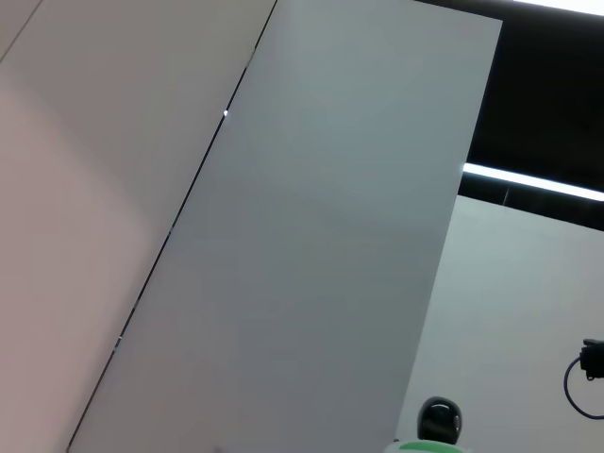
Q1. How far does the camera sit from the point at (156,437)?
A1. 0.76m

Q2. what is distance of the point at (430,102) to the camera
A2. 0.94m

Q3. Estimate the distance between the camera and the point at (535,156).
A3. 3.43m

Q4. For this image, determine the depth of the point at (588,231).
A4. 2.98m

Q5. Report the depth difference of the point at (515,304) with respect to the point at (306,14).
A5. 1.77m

Q6. depth of the point at (483,290)
A6. 2.85m

